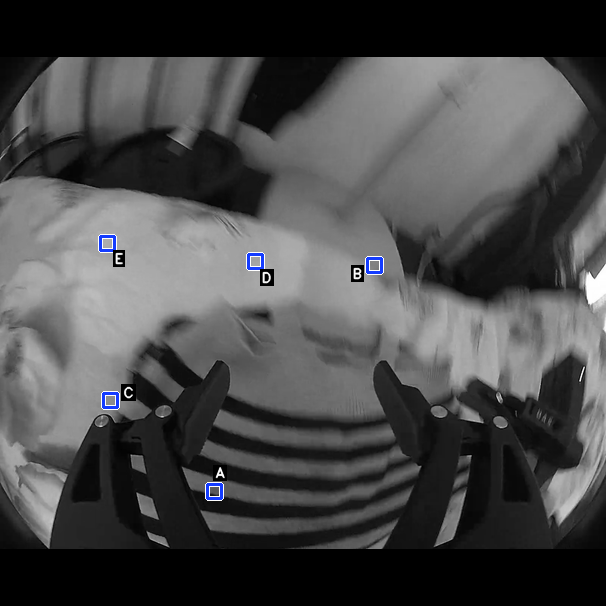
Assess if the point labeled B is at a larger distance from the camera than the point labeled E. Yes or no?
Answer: Yes.
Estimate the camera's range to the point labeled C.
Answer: Estimated at 5.5 in.
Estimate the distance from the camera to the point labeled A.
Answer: I'd estimate 5.3 in.
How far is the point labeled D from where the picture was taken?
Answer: It's about 10.0 in away.
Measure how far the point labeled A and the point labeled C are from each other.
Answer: Roughly 4.7 in in a straight line.
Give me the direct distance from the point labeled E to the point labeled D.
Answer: That's roughly 6.9 in.
